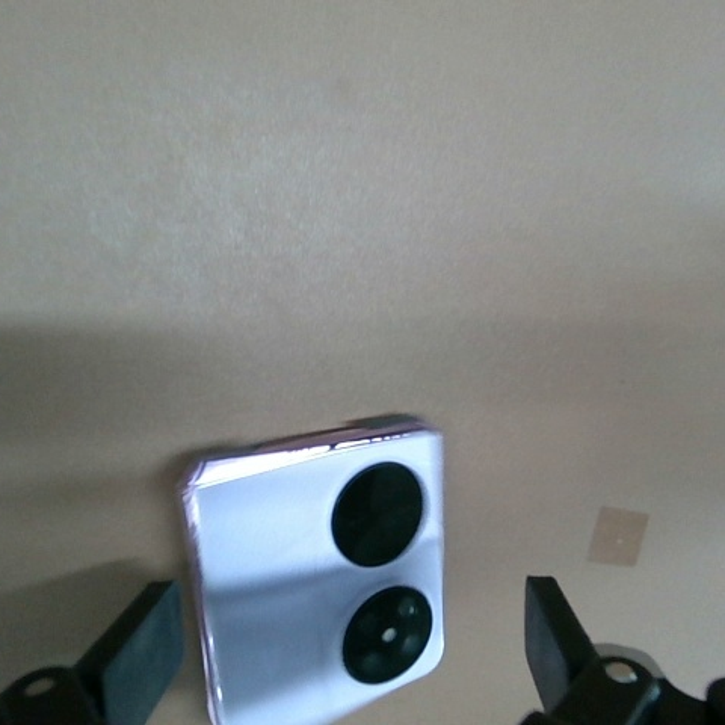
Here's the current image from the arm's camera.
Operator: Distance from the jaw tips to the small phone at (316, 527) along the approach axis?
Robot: 15 millimeters
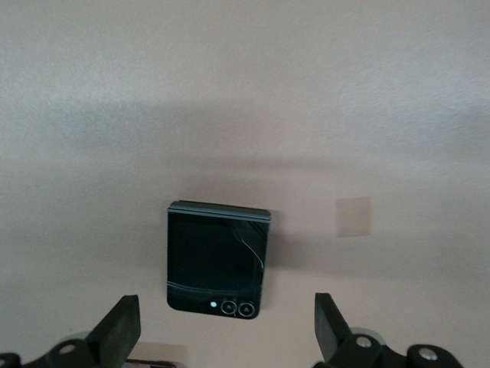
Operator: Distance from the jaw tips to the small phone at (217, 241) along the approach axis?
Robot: 46 millimeters
